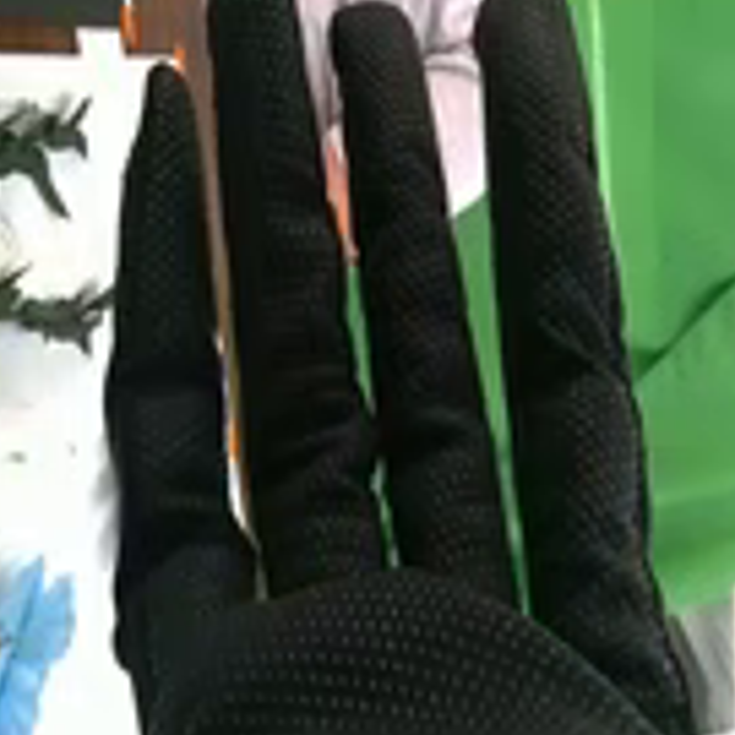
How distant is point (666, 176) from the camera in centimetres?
132.8

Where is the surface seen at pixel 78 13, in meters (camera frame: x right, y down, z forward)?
(-0.135, -0.093, 0.289)

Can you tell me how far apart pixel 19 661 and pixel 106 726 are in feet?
0.230

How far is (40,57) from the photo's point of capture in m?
0.259

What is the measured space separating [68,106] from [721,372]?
140.2 cm

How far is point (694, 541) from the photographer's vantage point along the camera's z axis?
1.371 metres

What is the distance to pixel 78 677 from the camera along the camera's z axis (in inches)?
10.21

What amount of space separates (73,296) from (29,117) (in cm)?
4.6

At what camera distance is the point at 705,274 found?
4.381 ft

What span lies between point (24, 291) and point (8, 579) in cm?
6.1

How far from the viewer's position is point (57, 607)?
22.3 centimetres

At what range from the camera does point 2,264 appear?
231 mm

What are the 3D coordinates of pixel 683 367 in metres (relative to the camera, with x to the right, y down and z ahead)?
(0.702, 0.000, 1.330)

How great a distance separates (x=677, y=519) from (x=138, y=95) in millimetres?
1347

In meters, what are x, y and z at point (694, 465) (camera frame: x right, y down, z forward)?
(0.734, 0.124, 1.349)

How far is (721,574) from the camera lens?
1.378 m

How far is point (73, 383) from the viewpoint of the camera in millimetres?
268
